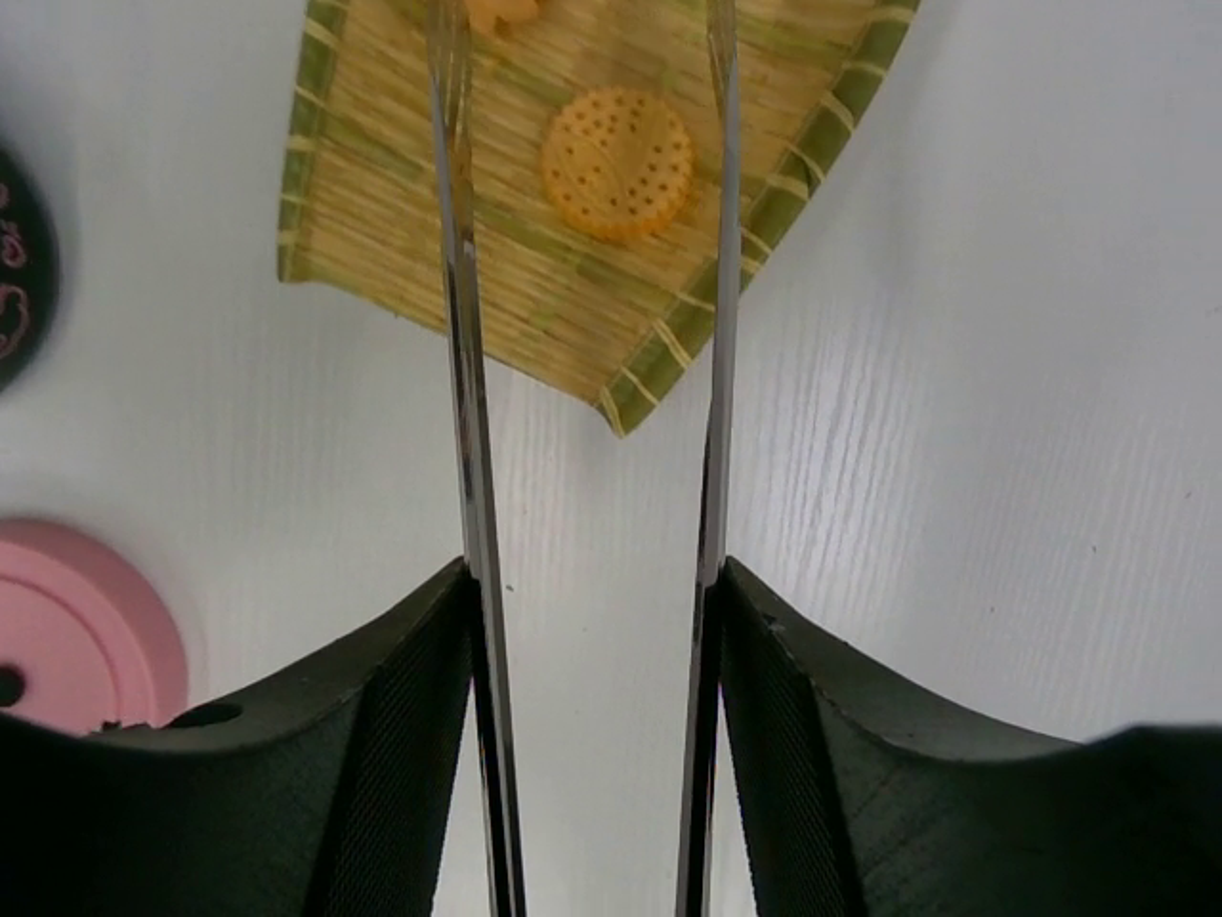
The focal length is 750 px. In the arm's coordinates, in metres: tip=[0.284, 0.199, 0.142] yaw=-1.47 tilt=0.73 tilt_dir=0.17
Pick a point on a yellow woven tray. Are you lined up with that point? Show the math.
Yellow woven tray: pixel (604, 319)
Going straight down, the gripper lands at: (615, 468)
Gap right in the image ≈ -0.004 m
Gap up in the image ≈ 0.053 m
Image right, in the arm's axes = (cos(yaw), sin(yaw)) = (cos(-1.47), sin(-1.47)) = (0.101, -0.995)
Image up, in the arm's axes = (-sin(yaw), cos(yaw)) = (0.995, 0.101)
Move = gap right * image right + gap up * image up = -0.004 * (0.101, -0.995) + 0.053 * (0.995, 0.101) = (0.052, 0.009) m
Target = tip + move = (0.284, 0.199) + (0.052, 0.009) = (0.336, 0.208) m
Length of the move = sqrt(0.052^2 + 0.009^2) = 0.053 m
Lined up (within 0.02 m)? 0.053 >= 0.02, so no
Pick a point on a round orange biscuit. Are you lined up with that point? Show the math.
Round orange biscuit: pixel (617, 161)
Going straight down, the gripper lands at: (615, 468)
Gap right in the image ≈ 0.000 m
Gap up in the image ≈ 0.100 m
Image right, in the arm's axes = (cos(yaw), sin(yaw)) = (cos(-1.47), sin(-1.47)) = (0.101, -0.995)
Image up, in the arm's axes = (-sin(yaw), cos(yaw)) = (0.995, 0.101)
Move = gap right * image right + gap up * image up = 0.000 * (0.101, -0.995) + 0.100 * (0.995, 0.101) = (0.100, 0.010) m
Target = tip + move = (0.284, 0.199) + (0.100, 0.010) = (0.384, 0.209) m
Length of the move = sqrt(0.100^2 + 0.010^2) = 0.100 m
Lined up (within 0.02 m)? 0.100 >= 0.02, so no
